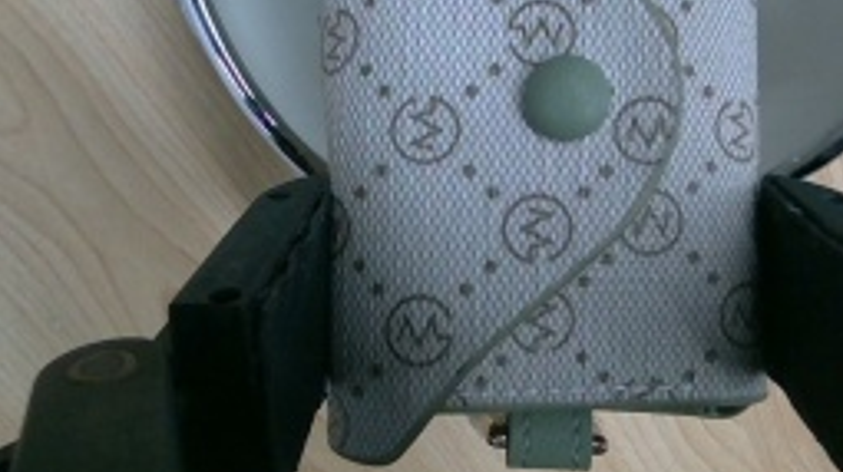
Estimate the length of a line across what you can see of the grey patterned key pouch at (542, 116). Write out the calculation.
Actual size: about 4.9 cm
Edge pixels: (330, 122), (753, 112)
Apparent size = sqrt((753 - 330)^2 + (122 - 112)^2) = 423 px
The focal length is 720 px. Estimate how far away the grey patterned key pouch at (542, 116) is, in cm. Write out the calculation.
Depth = focal length * actual size / apparent size = 720 * 4.9 / 423 = 8.3 cm
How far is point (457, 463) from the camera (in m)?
0.23
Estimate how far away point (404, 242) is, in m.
0.08
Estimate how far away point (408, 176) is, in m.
0.08
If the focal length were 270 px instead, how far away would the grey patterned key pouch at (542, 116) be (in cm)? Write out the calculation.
Depth = focal length * actual size / apparent size = 270 * 4.9 / 423 = 3.1 cm
